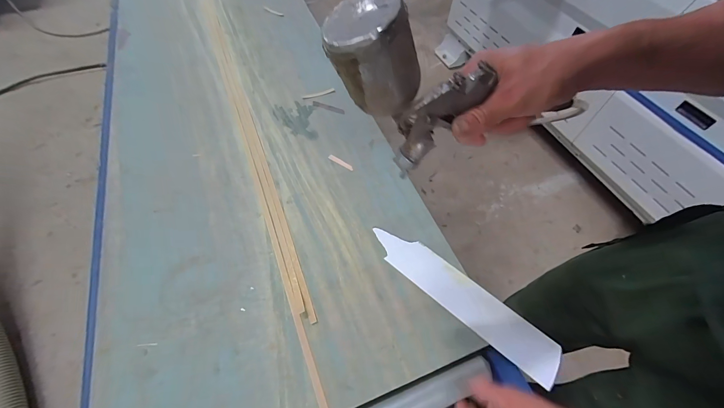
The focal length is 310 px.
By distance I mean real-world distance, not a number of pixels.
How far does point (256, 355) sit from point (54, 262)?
127.0cm

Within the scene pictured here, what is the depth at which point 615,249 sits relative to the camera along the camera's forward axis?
1.762ft

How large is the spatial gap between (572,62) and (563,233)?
1332 mm

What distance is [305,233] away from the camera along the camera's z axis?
65.9 cm

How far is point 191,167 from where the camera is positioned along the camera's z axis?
0.738 m

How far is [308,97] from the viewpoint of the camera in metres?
0.888

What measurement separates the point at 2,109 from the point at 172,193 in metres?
1.502

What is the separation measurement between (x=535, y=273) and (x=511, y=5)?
119.6cm

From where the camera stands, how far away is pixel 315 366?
50.7 cm

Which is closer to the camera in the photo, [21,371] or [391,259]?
[391,259]

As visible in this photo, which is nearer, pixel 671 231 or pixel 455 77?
pixel 455 77

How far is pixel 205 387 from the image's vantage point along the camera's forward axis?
498mm

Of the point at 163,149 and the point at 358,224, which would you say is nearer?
the point at 358,224

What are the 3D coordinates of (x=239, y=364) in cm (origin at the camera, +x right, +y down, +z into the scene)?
(-20.7, 27.2, 51.9)

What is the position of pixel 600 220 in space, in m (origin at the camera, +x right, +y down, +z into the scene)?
(1.075, 0.073, 1.375)

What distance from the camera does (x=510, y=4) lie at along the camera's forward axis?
1.391 m

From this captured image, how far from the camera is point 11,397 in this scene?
38.24 inches

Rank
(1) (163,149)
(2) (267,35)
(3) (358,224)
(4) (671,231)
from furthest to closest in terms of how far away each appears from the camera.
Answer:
(2) (267,35)
(1) (163,149)
(3) (358,224)
(4) (671,231)

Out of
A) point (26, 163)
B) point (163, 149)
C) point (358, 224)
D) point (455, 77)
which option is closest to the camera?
point (455, 77)

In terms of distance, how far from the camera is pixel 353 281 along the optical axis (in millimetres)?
601

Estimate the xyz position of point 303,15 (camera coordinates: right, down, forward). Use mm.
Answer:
(-218, -702, 1138)

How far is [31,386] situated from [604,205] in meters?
2.324

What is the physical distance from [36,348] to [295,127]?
47.31 inches
